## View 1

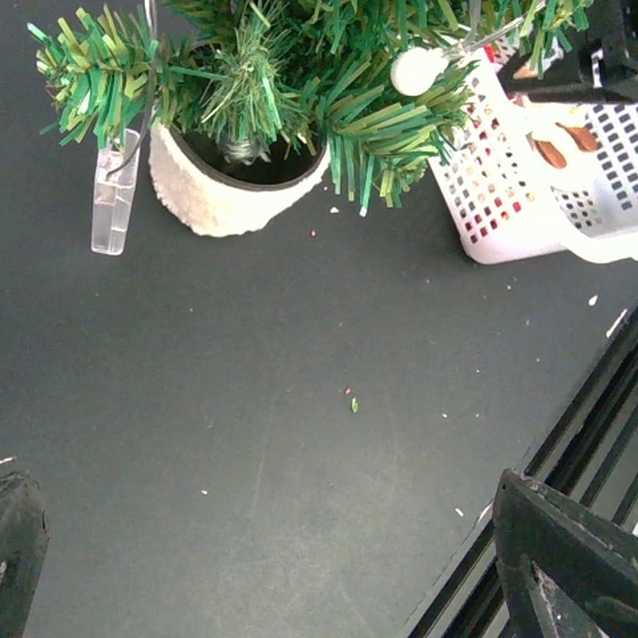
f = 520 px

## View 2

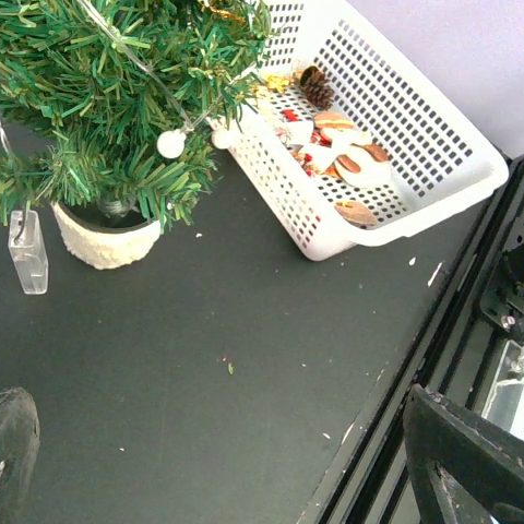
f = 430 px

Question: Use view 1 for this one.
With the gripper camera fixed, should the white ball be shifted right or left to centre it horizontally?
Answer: left

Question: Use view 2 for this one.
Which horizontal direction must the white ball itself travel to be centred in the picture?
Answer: right

